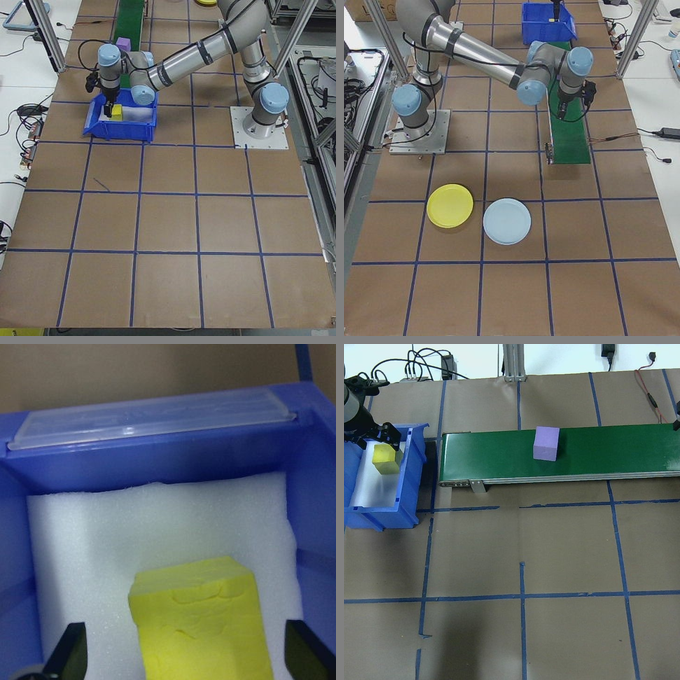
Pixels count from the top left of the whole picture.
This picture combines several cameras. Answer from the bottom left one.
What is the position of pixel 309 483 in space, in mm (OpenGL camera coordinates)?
(81, 17, -189)

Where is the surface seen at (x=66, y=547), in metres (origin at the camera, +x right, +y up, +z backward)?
(-0.066, -0.023, -0.210)

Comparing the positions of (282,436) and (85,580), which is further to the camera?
(85,580)

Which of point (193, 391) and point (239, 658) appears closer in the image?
point (239, 658)

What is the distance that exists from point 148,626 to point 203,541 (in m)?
0.08

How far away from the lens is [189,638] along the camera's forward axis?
153 millimetres

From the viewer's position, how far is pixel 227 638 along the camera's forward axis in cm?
15.4

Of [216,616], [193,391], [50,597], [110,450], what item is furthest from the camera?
[193,391]

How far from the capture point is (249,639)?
15.4 cm

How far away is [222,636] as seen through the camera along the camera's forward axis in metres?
0.15

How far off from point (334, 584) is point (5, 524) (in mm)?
183

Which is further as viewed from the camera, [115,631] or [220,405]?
[115,631]

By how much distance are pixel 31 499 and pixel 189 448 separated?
108 mm

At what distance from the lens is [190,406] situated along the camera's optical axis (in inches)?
7.53

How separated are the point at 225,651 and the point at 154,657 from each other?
0.03 meters

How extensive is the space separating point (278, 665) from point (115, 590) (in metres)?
0.12

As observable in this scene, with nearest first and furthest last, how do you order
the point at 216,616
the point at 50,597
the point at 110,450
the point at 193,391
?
the point at 216,616 → the point at 110,450 → the point at 50,597 → the point at 193,391

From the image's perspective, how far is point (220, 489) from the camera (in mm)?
214

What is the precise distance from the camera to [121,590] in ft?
0.69

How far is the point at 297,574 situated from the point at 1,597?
0.590 ft

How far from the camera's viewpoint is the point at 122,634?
212mm

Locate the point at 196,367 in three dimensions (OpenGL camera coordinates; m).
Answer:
(0.021, 0.108, -0.242)

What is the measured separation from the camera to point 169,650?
153 mm
